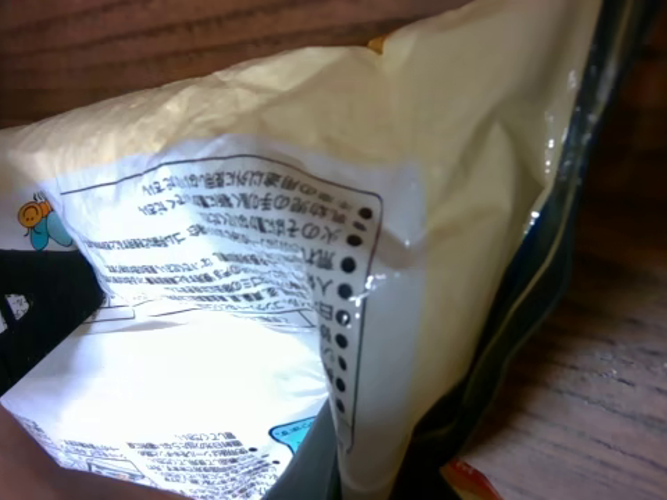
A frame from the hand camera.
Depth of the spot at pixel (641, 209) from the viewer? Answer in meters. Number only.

0.071

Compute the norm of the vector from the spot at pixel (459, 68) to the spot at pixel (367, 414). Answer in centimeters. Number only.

5.4

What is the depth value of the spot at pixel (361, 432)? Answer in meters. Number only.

0.070

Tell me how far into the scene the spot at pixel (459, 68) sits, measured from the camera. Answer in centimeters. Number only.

6.5

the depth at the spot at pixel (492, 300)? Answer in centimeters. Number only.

7.1

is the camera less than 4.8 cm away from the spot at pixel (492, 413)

no

